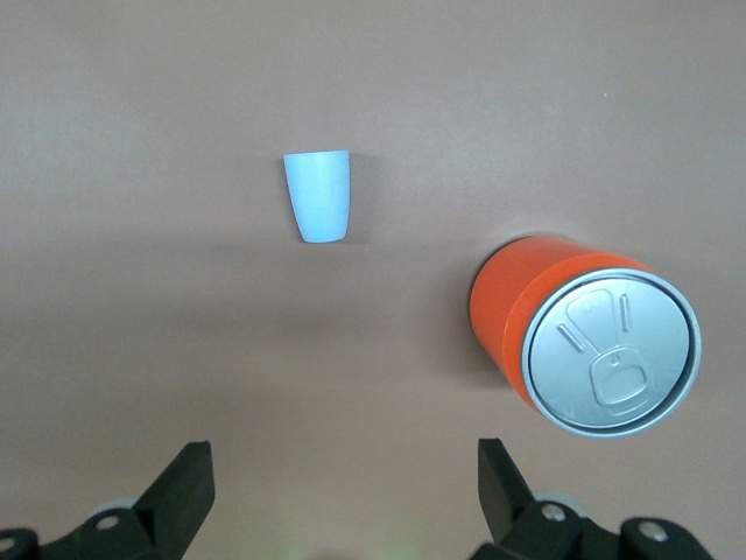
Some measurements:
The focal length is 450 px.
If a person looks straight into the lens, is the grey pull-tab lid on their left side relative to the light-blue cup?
Yes.

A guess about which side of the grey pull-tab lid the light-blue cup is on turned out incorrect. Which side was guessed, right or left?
Right.

